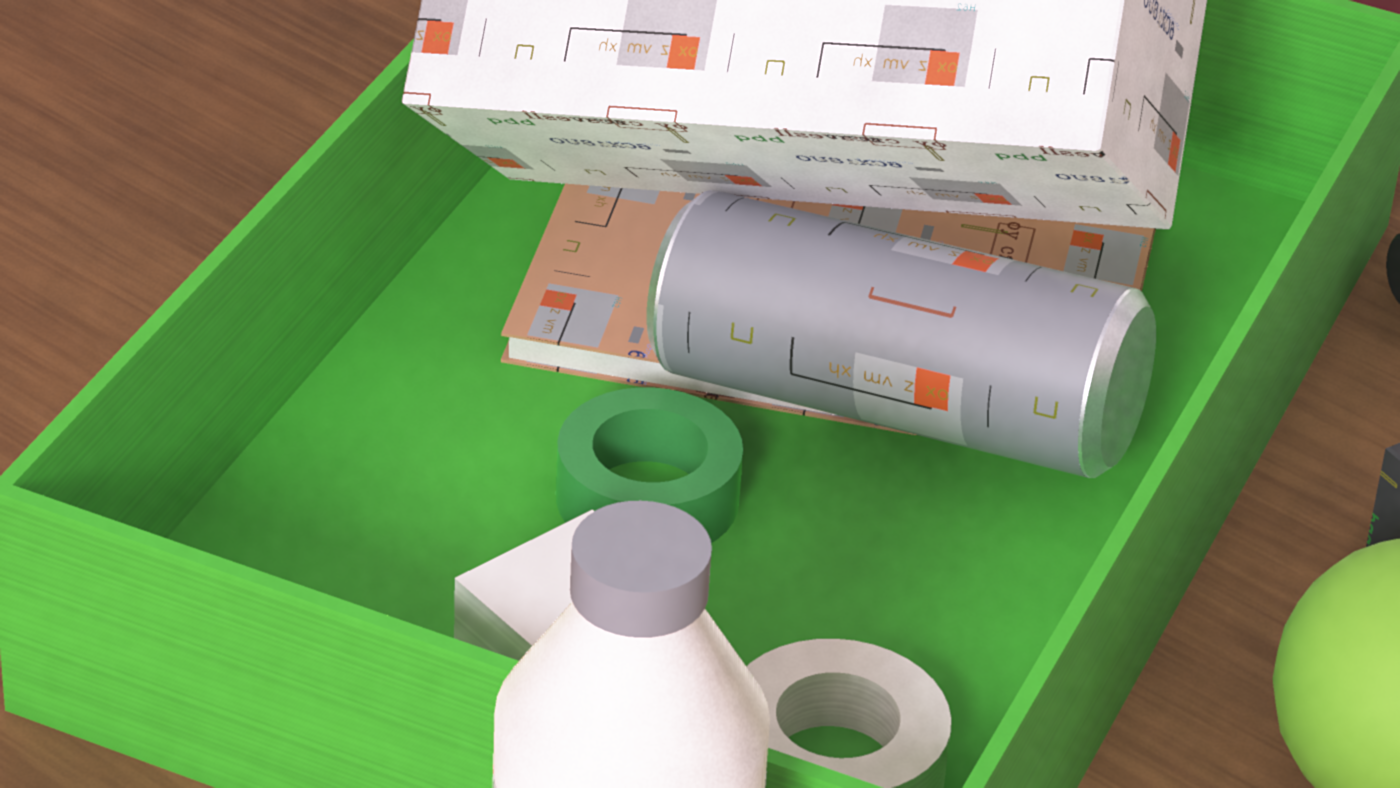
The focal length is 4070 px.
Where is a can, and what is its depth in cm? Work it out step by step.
Position in the image: (902, 332)
Opposite edges: (653, 268), (1147, 391)
Apparent size = sqrt((1147 - 653)**2 + (391 - 268)**2) = 509 px
Real size ~ 14.0 cm
Depth = focal length * real size / apparent size = 4070 * 14.0 / 509 = 111.9 cm
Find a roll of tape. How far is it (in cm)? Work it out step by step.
Position in the image: (651, 438)
Opposite edges: (557, 447), (740, 472)
Apparent size = sqrt((740 - 557)**2 + (472 - 447)**2) = 185 px
Real size ~ 5.1 cm
Depth = focal length * real size / apparent size = 4070 * 5.1 / 185 = 112.2 cm
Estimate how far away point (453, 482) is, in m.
1.13
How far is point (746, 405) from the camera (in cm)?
116.6
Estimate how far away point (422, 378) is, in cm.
116.8
